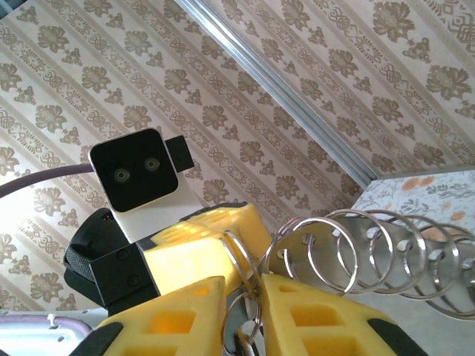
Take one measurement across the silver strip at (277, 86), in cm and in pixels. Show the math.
Physical size: about 5.1 cm
Opposite edges: (270, 94), (283, 81)
Size in pixels = sqrt((283 - 270)^2 + (94 - 81)^2) = 18 px
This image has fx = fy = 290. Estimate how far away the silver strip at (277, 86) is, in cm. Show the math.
Depth = focal length * physical size / size in pixels = 290 * 5.1 / 18 = 82.2 cm
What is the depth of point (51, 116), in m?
0.68
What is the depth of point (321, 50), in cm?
60.5
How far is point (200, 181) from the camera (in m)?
0.75
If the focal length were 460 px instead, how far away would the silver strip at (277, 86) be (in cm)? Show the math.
Depth = focal length * physical size / size in pixels = 460 * 5.1 / 18 = 130.3 cm
